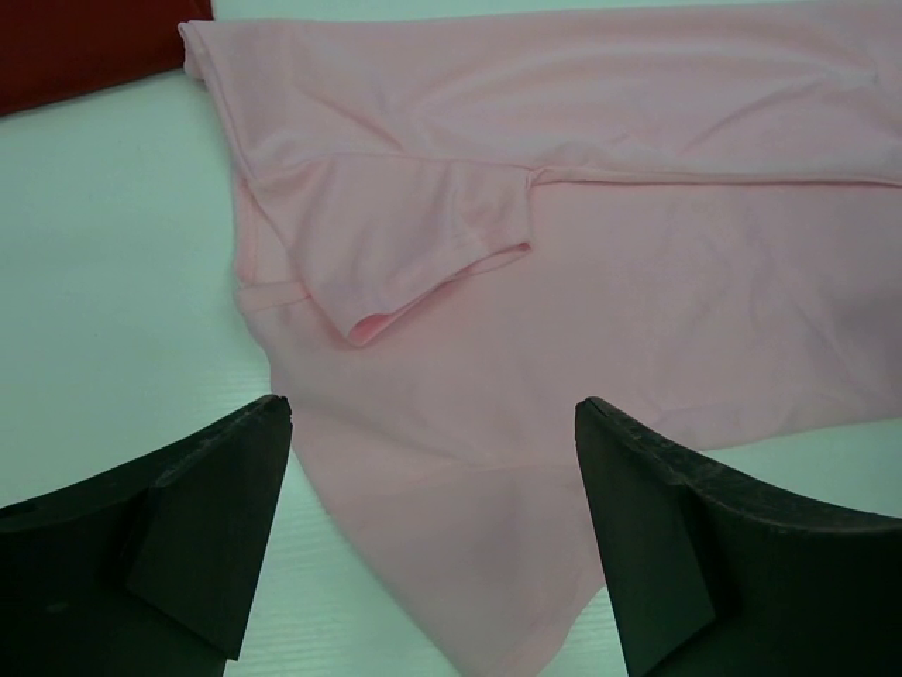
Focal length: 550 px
Work out how far the gripper fingertips are from the cloth at 665,184.
Options: 11.4 in | 5.5 in
11.4 in
Depth reading at the sleeve at 392,144?
Options: 14.1 in | 24.7 in | 43.4 in | 76.2 in
14.1 in
lateral offset of the sleeve at 392,144 from the gripper fingers?
Options: 1.3 in to the right | 1.3 in to the left
1.3 in to the left
